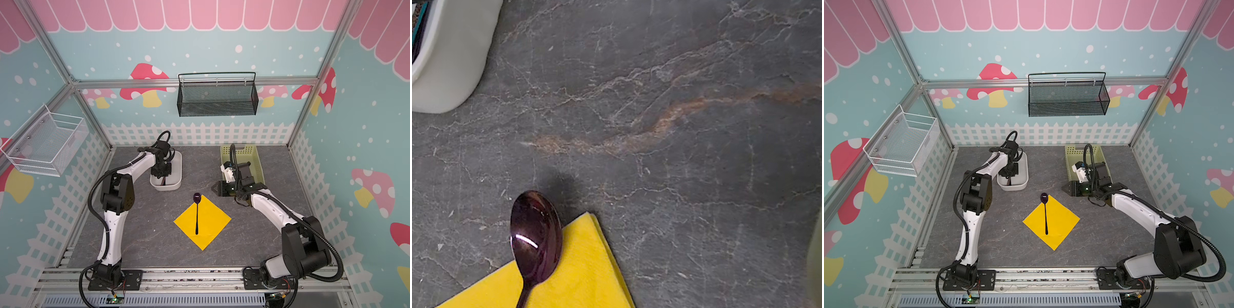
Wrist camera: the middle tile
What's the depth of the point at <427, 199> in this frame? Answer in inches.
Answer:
11.7 inches
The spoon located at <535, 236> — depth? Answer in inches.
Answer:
8.9 inches
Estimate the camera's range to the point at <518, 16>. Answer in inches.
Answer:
12.0 inches
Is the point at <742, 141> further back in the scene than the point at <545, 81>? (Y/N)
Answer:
N
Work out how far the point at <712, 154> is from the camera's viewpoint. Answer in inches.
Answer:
9.0 inches
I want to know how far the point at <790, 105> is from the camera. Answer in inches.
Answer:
8.7 inches
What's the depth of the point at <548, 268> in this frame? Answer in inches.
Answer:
9.2 inches
